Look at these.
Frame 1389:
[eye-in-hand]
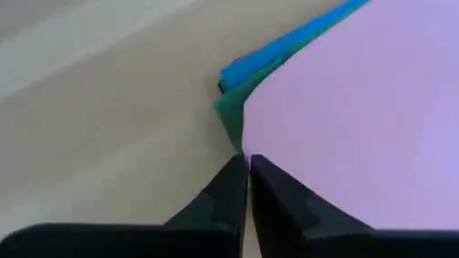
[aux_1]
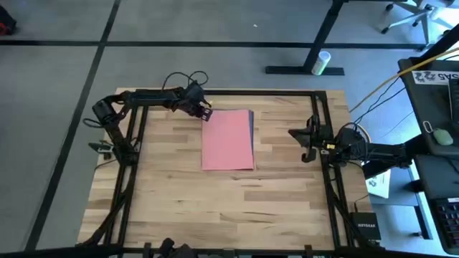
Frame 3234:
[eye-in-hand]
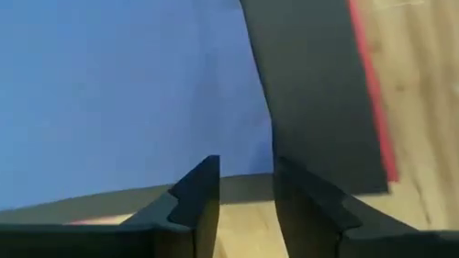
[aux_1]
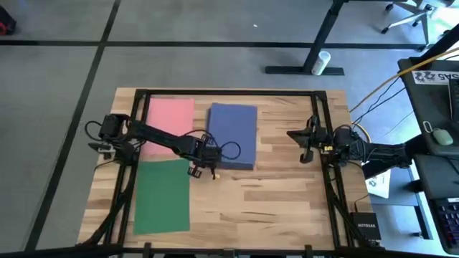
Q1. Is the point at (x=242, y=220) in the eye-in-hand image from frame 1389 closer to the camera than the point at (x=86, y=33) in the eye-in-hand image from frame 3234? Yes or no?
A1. yes

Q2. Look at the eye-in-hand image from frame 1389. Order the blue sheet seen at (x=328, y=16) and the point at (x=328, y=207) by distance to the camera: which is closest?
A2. point at (x=328, y=207)

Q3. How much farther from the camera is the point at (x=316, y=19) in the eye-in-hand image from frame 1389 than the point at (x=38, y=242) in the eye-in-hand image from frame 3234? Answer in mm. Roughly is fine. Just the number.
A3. 103

